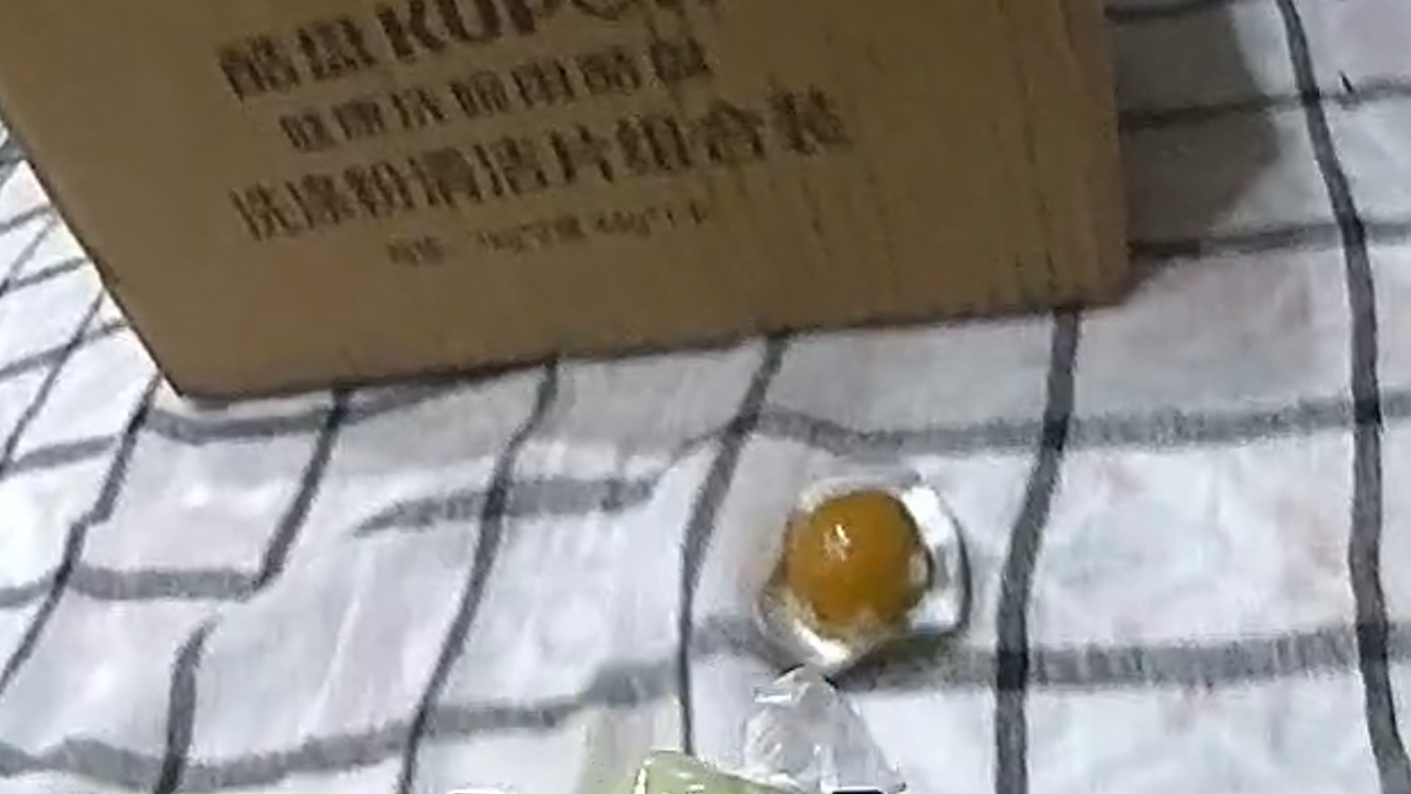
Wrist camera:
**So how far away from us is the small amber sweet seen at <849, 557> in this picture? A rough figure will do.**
24 cm

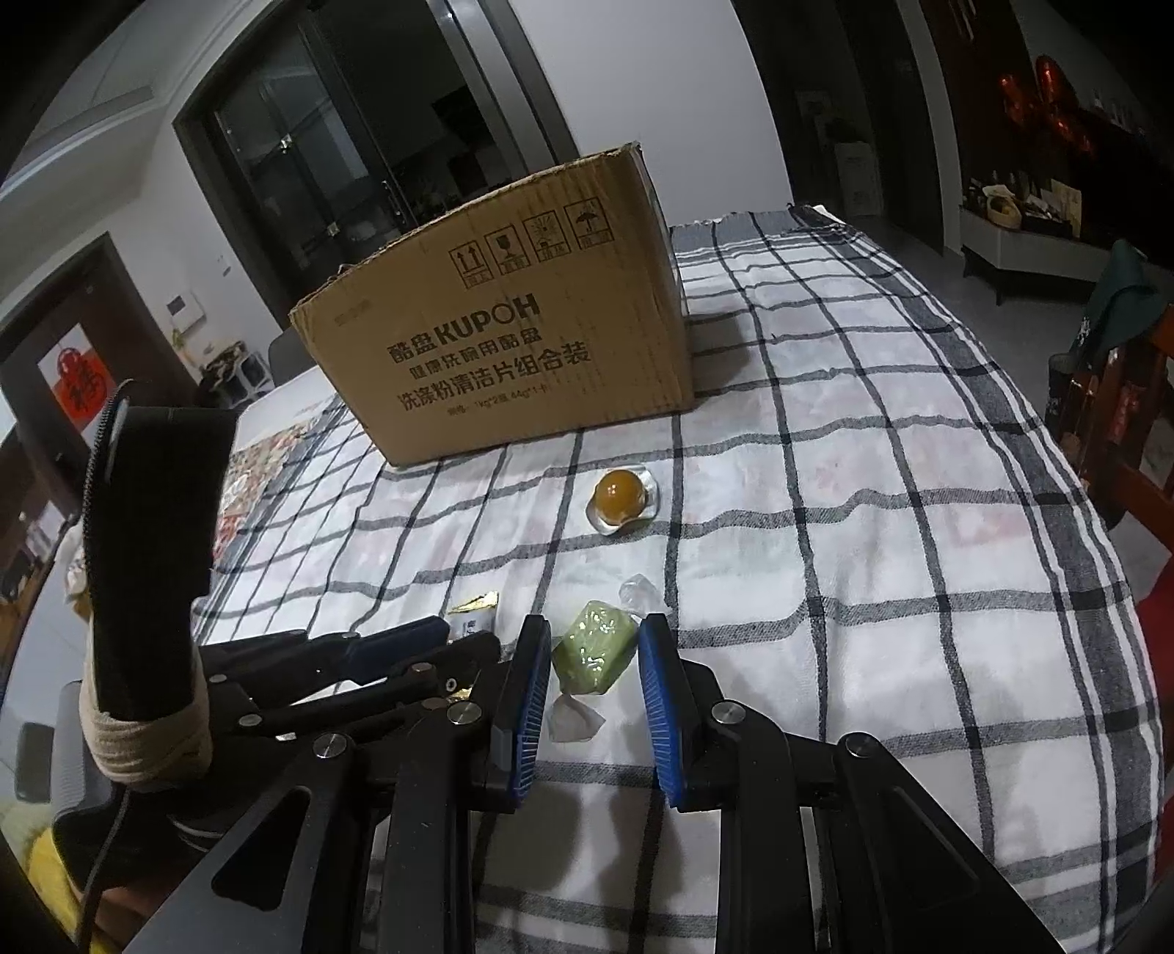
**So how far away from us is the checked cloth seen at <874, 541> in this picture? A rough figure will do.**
16 cm

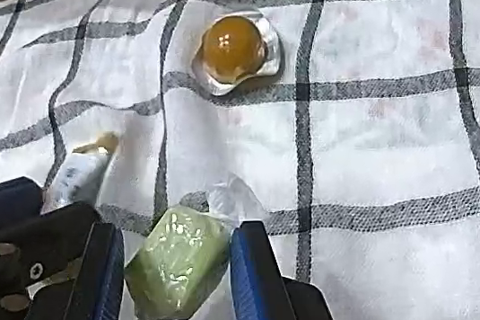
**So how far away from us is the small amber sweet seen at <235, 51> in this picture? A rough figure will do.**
21 cm

